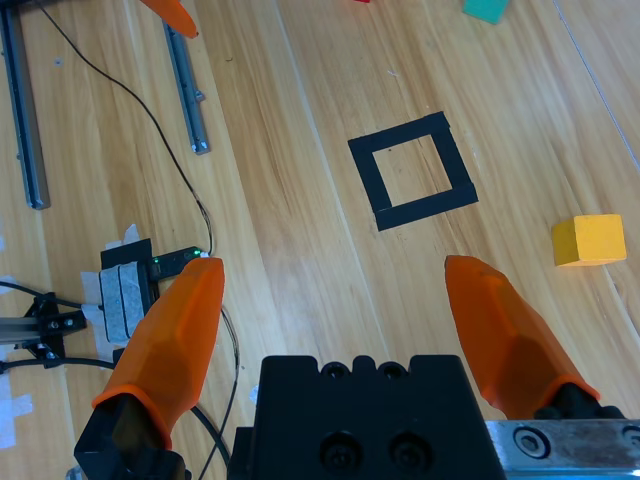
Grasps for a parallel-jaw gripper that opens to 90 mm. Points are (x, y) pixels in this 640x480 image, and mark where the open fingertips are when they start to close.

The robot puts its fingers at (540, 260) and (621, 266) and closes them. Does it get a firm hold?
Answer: Yes

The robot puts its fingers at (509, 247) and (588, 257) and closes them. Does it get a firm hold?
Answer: No

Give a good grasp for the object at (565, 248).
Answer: [[548, 220], [608, 274]]

